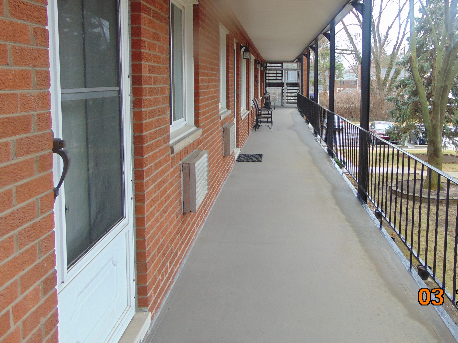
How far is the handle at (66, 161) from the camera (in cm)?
158.0
